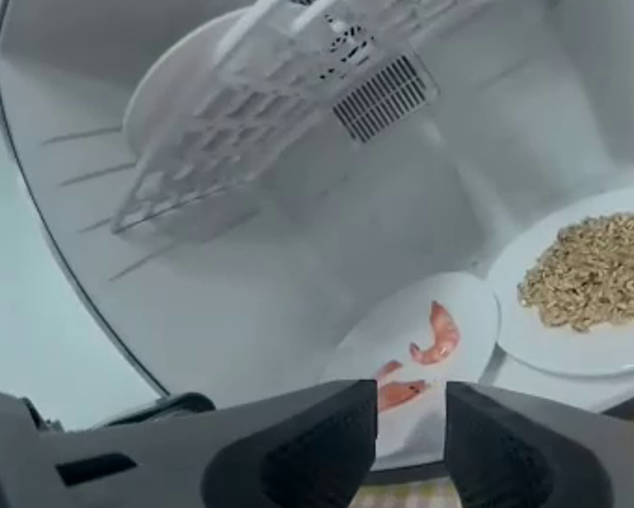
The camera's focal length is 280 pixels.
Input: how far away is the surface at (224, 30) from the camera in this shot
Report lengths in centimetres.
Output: 9.9
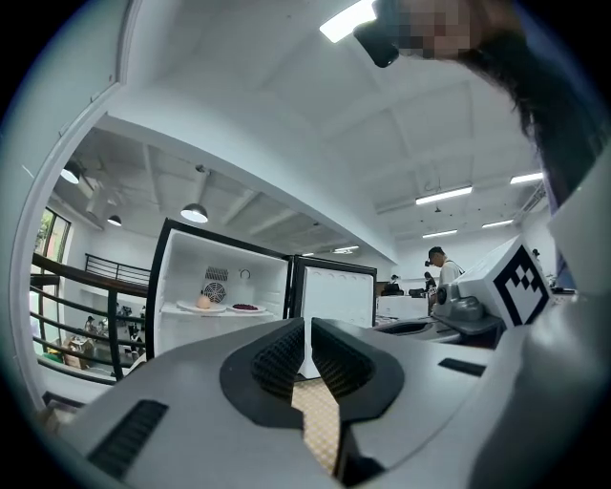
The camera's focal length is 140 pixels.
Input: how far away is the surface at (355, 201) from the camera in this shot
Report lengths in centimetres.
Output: 305.8
